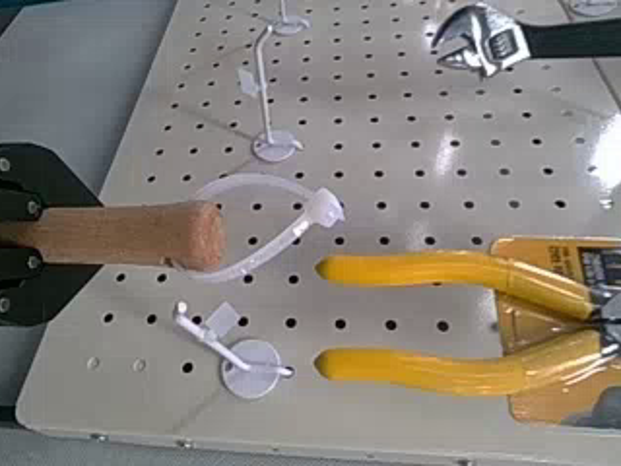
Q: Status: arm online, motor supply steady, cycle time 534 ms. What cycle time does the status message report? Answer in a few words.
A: 534 ms
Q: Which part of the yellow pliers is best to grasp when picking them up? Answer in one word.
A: Handles
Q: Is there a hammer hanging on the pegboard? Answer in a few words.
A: No, no hammer is visible.
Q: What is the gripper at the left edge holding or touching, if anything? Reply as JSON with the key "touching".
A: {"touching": "white plastic loop that looks like a zip tie"}
Q: dist the yellow-handled pliers located at (445, 272) to the hook located at (255, 369) (metres)?
A: The estimated distance from the hook located at (255, 369) to the yellow-handled pliers located at (445, 272) is 0.121m.
Q: Guess how far the point at (538, 416) is from the lens. [metres]
A: Seen from the camera, the point at (538, 416) lies at a depth of 0.150m.
